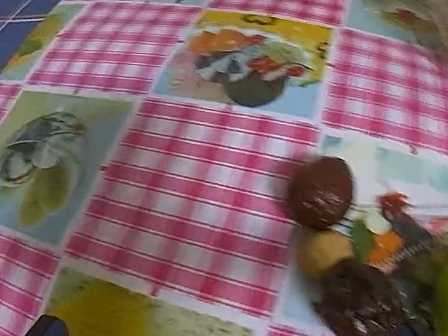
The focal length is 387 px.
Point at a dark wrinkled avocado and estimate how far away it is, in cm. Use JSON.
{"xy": [364, 316], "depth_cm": 15.4}
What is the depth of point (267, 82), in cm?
25.9
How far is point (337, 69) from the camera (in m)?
0.26
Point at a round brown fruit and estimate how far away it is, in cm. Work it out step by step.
Location: (320, 194)
Opposite edges: (285, 194), (354, 194)
Span in pixels = 354 - 285 = 69 px
Real span ≈ 3.6 cm
Depth = focal length × real span / span in pixels = 387 × 3.6 / 69 = 20.2 cm
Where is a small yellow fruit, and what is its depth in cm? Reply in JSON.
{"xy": [324, 253], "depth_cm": 18.0}
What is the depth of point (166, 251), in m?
0.21
